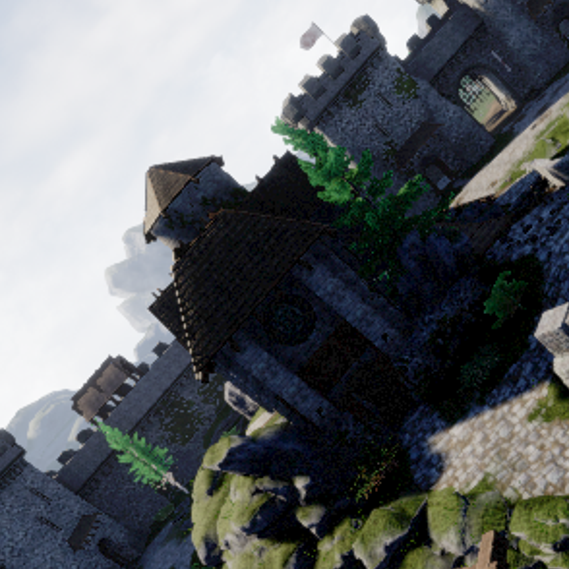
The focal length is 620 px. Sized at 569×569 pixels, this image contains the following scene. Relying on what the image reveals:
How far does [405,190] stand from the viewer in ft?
85.8

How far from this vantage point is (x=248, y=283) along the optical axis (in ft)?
76.2

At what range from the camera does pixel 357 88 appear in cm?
5927

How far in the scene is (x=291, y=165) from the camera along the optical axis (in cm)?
3575

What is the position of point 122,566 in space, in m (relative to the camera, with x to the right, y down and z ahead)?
(-14.49, 26.10, 58.80)

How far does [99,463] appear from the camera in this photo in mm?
65291

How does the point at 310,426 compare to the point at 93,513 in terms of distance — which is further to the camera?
the point at 93,513

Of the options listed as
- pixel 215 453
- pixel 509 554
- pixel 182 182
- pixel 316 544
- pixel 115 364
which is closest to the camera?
pixel 509 554

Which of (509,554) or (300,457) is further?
(300,457)

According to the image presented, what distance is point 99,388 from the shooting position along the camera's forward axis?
65.4m

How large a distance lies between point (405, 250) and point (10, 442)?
49.8 metres

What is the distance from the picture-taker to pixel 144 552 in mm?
58981

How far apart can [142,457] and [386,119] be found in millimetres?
39023

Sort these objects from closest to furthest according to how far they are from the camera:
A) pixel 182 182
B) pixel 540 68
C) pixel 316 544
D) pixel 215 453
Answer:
1. pixel 316 544
2. pixel 215 453
3. pixel 182 182
4. pixel 540 68

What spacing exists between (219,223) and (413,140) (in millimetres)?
39929

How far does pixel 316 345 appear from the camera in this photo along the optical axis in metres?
23.7

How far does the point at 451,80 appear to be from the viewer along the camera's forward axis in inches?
2465

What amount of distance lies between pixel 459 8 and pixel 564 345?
54693 millimetres

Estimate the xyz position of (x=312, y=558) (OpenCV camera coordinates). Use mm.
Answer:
(1119, 10109, 22421)

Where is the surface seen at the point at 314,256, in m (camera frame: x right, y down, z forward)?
(1.25, -1.01, 23.21)

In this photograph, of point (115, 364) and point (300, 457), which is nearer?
point (300, 457)

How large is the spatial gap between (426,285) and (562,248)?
17.8 feet

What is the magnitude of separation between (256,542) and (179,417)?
4235 cm
